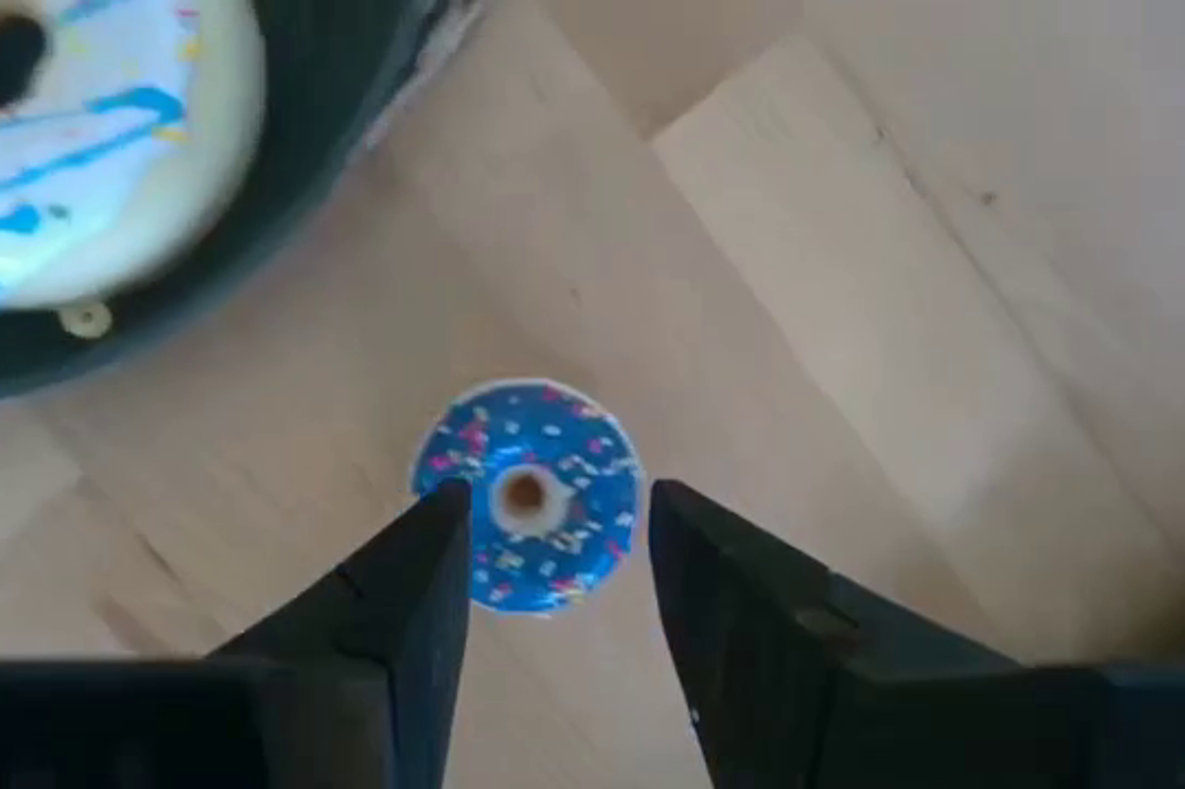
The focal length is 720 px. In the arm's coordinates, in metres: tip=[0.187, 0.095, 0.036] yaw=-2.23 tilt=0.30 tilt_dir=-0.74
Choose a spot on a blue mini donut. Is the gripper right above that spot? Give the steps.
Blue mini donut: at (526, 495)
Where the gripper would land: (559, 473)
Error right in the image ≈ -0.007 m
Error up in the image ≈ -0.006 m
Image right, in the arm's axes = (cos(yaw), sin(yaw)) = (cos(-2.23), sin(-2.23)) = (-0.612, -0.790)
Image up, in the arm's axes = (-sin(yaw), cos(yaw)) = (0.790, -0.612)
Move = error right × image right + error up × image up = -0.007 × (-0.612, -0.790) + (-0.006) × (0.790, -0.612) = (0.000, 0.009) m
Target = tip + move = (0.187, 0.095) + (0.000, 0.009) = (0.187, 0.104) m
Length of the move = √(0.000² + 0.009²) = 0.009 m
Lined up (within 0.02 m)? 0.009 < 0.02, so yes
